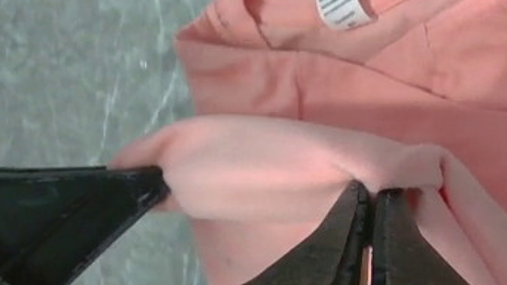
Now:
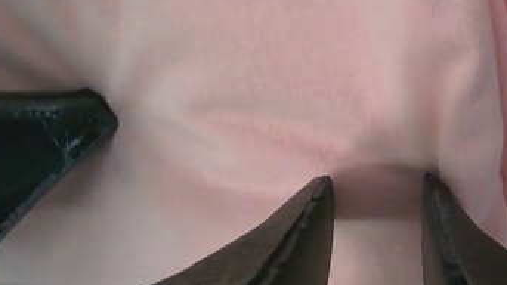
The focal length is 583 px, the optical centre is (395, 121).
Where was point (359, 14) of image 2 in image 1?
out of view
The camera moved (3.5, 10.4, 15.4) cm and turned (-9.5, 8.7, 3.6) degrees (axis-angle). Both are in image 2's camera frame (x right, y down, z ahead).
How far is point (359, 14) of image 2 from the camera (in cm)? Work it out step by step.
In image 1: out of view, so can't triangulate
Depth ≈ 13.4 cm
